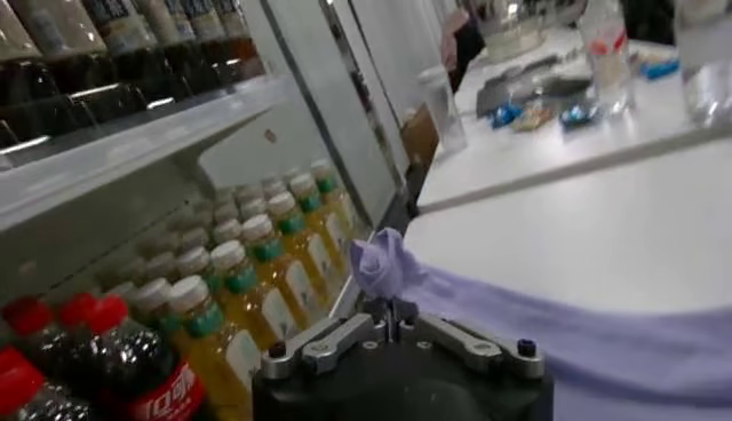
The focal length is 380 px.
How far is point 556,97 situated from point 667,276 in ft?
2.220

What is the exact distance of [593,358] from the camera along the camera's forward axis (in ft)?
0.942

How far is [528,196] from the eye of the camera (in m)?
0.558

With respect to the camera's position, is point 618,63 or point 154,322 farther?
point 618,63

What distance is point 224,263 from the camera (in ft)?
1.583

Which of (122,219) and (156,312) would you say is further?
(122,219)

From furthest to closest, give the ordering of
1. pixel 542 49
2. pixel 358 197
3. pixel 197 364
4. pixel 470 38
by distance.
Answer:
pixel 470 38 > pixel 358 197 > pixel 542 49 > pixel 197 364

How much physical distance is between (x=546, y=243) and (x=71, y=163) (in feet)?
1.596

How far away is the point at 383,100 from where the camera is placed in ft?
9.714

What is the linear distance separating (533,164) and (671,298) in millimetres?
385

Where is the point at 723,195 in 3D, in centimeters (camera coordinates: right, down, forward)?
(37.0, -2.2, 38.8)

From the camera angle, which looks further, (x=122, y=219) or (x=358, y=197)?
(x=358, y=197)

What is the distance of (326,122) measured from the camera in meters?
2.040

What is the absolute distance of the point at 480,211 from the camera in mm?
579

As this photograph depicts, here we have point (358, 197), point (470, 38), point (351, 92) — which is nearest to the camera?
point (358, 197)

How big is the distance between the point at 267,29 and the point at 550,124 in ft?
4.625

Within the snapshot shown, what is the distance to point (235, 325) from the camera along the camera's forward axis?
18.03 inches

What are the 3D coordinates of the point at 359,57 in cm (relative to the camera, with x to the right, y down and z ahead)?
(-4.9, -114.0, 270.9)

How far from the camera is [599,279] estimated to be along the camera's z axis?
35.5 cm

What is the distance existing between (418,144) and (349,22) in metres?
1.052

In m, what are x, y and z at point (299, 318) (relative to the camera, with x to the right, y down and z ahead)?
(-0.098, 0.148, 0.547)

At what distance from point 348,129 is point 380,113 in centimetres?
62.8

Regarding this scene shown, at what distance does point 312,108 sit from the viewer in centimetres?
195.6
